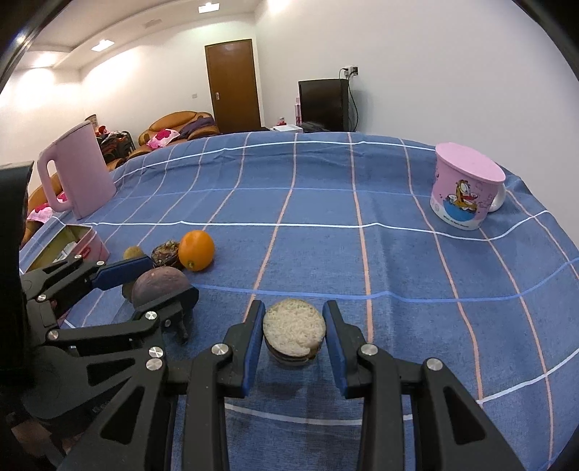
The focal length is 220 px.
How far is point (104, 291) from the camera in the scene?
0.18 meters

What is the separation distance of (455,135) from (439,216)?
858 millimetres

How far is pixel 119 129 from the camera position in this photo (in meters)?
2.76

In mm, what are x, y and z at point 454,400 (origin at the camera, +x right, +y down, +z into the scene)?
(52, 49, 44)

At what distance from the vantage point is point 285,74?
224.7 cm

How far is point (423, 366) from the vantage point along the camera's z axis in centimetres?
6.3

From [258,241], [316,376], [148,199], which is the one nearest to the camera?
[316,376]

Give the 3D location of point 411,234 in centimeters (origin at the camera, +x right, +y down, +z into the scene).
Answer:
(12.9, -1.6, 21.6)

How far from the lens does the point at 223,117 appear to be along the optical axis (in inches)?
141.23

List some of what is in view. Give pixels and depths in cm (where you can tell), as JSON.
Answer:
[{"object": "cut half fruit", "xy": [293, 333], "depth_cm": 10.3}, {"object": "pink cartoon cup", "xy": [465, 186], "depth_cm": 18.6}, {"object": "pink jug", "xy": [81, 172]}]

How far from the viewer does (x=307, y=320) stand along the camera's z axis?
0.359ft

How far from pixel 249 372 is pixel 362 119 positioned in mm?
1662

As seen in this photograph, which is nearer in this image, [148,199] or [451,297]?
[451,297]

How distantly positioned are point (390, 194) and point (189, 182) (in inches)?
13.17

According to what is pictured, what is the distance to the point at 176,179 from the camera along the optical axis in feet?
1.21

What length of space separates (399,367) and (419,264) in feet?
0.47

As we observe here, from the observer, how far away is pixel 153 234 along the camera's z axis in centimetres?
25.3

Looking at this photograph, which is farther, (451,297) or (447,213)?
(447,213)
